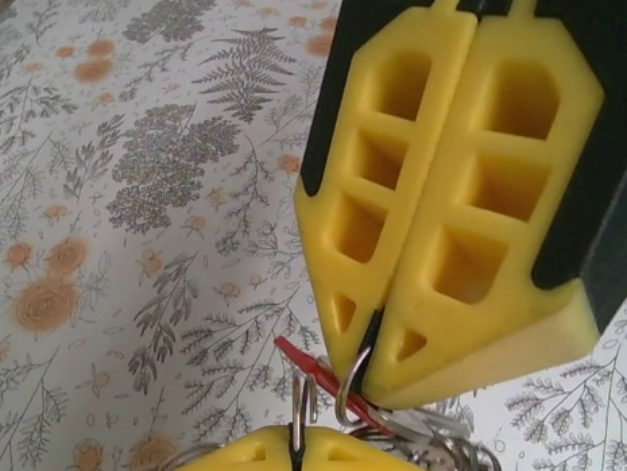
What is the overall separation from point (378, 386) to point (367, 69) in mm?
52

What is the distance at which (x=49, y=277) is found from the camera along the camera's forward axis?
0.367 meters

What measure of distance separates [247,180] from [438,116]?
35.4 centimetres

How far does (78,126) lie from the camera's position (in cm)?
47.6

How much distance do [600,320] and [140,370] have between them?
0.291m

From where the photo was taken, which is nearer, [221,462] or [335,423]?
[221,462]

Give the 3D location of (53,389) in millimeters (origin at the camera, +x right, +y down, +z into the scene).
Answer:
(-162, 96, 313)

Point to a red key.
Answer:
[308,361]

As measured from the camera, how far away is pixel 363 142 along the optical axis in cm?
9.1

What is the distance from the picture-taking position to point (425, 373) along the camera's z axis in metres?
0.080

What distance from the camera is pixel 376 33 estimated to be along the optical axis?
0.288 feet

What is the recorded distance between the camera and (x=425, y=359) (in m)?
0.080

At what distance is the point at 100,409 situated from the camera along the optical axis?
0.999 ft

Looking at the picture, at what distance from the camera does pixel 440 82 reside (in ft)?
0.260

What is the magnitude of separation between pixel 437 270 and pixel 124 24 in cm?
60.5

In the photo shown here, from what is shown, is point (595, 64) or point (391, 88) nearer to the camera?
point (595, 64)

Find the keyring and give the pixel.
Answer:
(355, 393)

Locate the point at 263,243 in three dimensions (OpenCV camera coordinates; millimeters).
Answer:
(-37, 6, 383)

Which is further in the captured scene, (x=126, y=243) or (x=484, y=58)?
(x=126, y=243)
